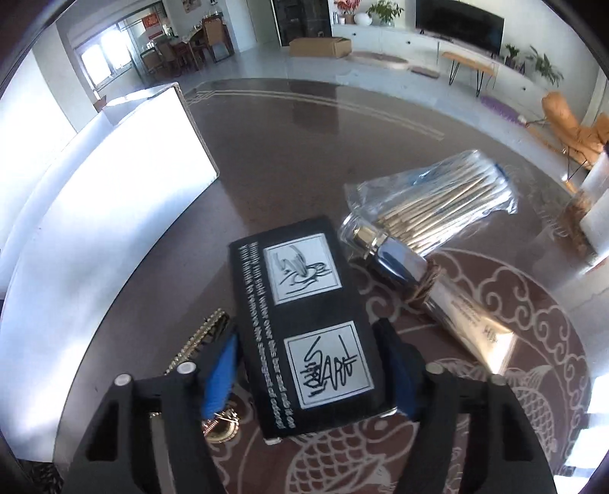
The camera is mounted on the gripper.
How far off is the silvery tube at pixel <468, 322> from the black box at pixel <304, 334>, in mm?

Estimated: 81 mm.

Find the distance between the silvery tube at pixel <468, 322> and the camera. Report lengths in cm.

9.4 cm, roughly.

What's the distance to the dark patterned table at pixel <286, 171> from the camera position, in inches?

The camera is 6.7 in from the dark patterned table at pixel <286, 171>.

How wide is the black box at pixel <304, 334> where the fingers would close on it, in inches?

2.0 in or so.

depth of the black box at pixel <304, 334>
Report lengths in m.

I'd say 0.085 m.

